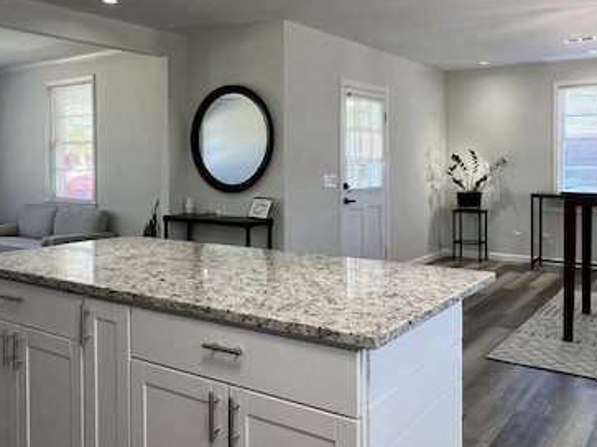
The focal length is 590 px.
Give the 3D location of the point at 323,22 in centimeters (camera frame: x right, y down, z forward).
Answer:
(21, -173, 487)

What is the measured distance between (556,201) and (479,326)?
3.17 metres

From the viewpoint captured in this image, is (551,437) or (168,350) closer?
(168,350)

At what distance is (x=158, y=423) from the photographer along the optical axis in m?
1.76

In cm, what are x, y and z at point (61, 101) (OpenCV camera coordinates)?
(-288, -150, 705)

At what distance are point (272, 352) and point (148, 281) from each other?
0.60m

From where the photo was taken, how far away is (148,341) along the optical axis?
177cm

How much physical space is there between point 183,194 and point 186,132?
1.91 feet

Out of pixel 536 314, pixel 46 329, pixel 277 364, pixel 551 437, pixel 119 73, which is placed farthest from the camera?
pixel 119 73

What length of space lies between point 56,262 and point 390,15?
3.41 metres

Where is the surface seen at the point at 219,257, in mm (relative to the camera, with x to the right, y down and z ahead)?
(-322, 131, 2421)

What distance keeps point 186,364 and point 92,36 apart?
3.81 metres

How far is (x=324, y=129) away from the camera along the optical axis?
5396 mm

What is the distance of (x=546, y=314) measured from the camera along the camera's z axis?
494 centimetres

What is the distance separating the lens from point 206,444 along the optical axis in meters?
1.65

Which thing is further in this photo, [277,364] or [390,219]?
[390,219]

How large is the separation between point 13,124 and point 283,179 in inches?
178

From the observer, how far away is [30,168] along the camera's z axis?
7431 millimetres

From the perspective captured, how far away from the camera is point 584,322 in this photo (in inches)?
185

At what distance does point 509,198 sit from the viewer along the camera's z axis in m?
7.48

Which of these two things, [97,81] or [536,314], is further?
[97,81]

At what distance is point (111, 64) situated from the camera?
21.1 feet

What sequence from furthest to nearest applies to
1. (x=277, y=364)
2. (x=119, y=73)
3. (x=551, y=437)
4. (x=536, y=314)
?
(x=119, y=73) > (x=536, y=314) > (x=551, y=437) > (x=277, y=364)
